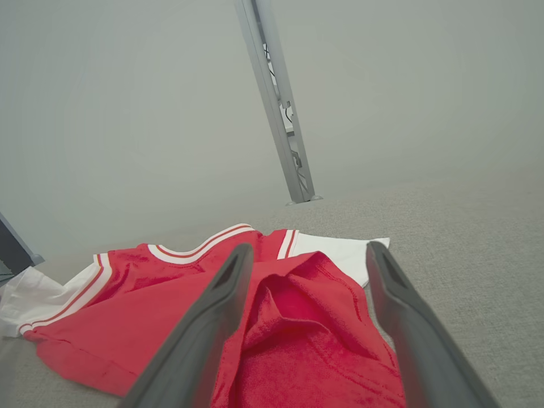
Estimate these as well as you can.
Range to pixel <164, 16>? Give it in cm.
That's 67 centimeters.
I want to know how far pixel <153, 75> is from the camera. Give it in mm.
Estimated at 727 millimeters.
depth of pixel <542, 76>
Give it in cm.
I'd estimate 55 centimeters.
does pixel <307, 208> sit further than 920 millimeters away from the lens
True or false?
false
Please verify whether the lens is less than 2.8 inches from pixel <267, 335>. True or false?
false
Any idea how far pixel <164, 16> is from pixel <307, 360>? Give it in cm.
Around 76 centimeters.
